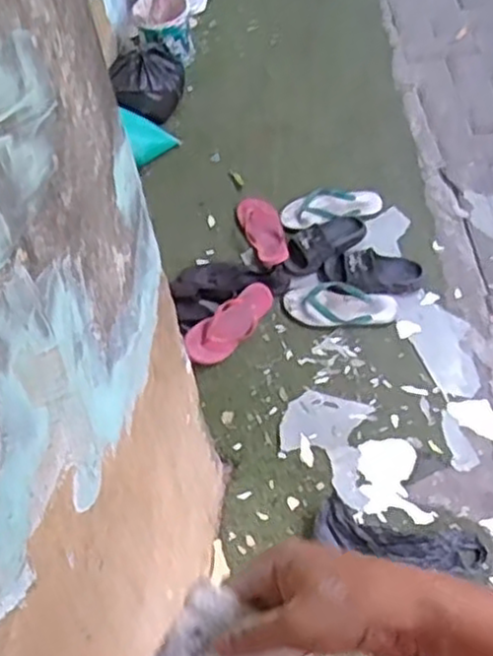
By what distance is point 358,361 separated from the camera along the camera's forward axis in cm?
165.8

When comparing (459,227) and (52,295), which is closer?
(52,295)

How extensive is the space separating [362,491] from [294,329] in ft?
1.335

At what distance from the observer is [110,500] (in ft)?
2.512

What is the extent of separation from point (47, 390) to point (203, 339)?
3.516 ft

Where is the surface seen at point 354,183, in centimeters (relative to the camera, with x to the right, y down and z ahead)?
(28.4, -38.1, 200.3)

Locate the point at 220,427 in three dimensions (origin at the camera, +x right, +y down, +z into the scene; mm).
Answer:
(-56, 213, 1570)

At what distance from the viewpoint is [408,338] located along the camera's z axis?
5.541 feet

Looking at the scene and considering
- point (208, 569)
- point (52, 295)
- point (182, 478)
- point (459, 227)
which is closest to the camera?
point (52, 295)

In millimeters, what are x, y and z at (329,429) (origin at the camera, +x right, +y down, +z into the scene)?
(173, 213, 1552)

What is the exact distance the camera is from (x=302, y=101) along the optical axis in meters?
2.217

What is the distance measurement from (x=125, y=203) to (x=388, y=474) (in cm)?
93.3

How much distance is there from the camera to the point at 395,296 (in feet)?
5.725

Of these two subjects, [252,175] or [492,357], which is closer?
[492,357]

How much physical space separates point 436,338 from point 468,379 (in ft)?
0.397

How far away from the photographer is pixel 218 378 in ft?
5.389

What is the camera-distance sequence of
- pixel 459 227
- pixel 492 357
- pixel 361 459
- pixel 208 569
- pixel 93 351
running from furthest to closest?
1. pixel 459 227
2. pixel 492 357
3. pixel 361 459
4. pixel 208 569
5. pixel 93 351

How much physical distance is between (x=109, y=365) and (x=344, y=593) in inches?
15.89

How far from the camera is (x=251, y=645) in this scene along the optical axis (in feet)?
1.420

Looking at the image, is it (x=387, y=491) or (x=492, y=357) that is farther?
(x=492, y=357)

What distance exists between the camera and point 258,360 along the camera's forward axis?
1.664 meters

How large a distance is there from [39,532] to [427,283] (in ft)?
4.442

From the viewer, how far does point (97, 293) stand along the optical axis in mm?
712
